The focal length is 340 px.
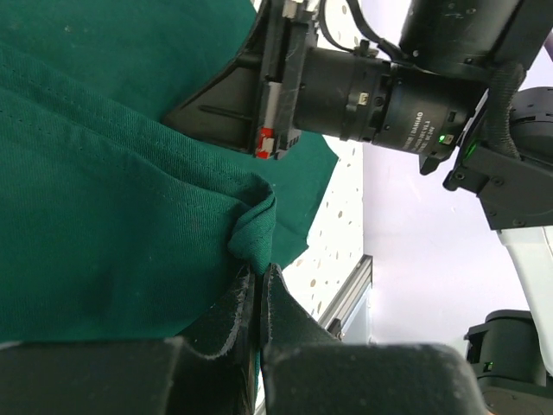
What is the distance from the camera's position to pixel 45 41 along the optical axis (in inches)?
7.51

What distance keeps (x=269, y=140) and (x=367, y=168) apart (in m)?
0.512

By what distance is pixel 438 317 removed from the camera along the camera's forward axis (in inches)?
30.61

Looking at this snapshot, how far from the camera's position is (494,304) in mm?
685

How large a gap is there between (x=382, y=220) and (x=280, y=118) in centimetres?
57.3

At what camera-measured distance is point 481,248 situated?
649 millimetres

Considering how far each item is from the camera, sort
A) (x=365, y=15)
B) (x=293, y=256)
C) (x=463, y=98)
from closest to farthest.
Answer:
(x=463, y=98) < (x=293, y=256) < (x=365, y=15)

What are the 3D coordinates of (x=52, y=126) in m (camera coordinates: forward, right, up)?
(0.178, -0.123, 0.045)

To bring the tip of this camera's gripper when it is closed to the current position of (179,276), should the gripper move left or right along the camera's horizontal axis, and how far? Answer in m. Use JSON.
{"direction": "left", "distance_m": 0.043}

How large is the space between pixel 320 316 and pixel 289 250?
0.229 m

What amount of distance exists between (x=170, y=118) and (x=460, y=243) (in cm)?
62.1

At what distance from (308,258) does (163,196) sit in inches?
15.30

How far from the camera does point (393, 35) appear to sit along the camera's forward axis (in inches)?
22.04

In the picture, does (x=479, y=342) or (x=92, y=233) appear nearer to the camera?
(x=92, y=233)

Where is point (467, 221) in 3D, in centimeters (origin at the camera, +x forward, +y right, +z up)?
(64.2, 35.5, -2.2)

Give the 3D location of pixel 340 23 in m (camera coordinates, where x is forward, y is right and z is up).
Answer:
(0.493, 0.087, 0.275)

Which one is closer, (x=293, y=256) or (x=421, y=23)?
(x=421, y=23)

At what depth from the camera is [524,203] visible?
19.0cm

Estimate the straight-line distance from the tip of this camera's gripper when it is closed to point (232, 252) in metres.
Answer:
0.015

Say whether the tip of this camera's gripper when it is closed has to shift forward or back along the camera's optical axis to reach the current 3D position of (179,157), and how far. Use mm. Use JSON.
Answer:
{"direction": "forward", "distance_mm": 20}

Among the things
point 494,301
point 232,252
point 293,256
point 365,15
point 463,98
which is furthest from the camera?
point 494,301

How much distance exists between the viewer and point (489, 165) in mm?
187

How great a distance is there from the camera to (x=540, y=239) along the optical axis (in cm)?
22.0

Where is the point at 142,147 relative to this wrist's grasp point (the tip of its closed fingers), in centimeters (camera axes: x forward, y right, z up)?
(2.7, -6.5, 5.7)

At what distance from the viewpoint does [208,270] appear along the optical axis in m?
0.162

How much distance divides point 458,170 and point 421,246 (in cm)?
56.2

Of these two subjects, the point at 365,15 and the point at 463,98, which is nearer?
the point at 463,98
